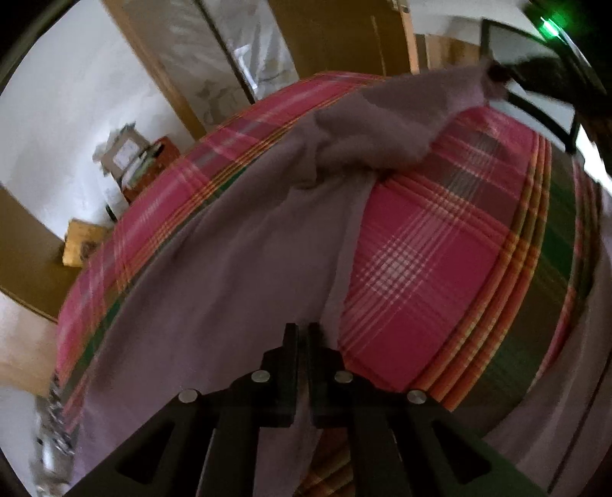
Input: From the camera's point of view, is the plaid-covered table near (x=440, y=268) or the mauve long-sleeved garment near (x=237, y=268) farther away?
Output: the mauve long-sleeved garment
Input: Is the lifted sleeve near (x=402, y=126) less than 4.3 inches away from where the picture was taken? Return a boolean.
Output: false
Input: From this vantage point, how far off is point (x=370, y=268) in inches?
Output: ~5.5 inches
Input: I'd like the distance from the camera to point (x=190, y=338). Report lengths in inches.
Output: ~5.7 inches
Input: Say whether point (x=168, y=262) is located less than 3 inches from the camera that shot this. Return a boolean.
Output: false
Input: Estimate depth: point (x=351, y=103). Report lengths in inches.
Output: ~5.8 inches
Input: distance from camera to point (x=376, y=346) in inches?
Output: ~4.6 inches
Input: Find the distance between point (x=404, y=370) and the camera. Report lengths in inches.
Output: ~4.2 inches
